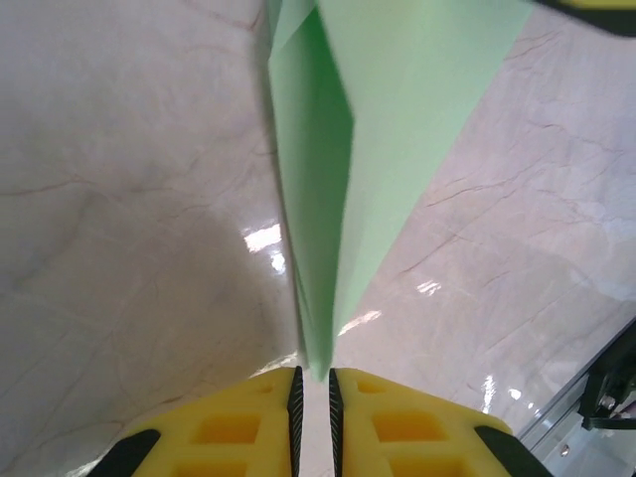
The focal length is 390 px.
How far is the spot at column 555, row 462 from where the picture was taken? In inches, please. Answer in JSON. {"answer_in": 12.3}
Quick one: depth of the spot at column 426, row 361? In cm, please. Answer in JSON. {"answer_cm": 14.3}
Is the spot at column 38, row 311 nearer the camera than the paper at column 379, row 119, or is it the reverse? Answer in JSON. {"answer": "spot at column 38, row 311"}
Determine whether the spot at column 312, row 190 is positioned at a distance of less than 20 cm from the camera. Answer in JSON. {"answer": true}
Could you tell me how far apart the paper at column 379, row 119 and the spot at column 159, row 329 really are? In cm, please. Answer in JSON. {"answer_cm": 6.9}
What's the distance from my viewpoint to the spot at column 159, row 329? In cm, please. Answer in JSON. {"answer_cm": 7.7}
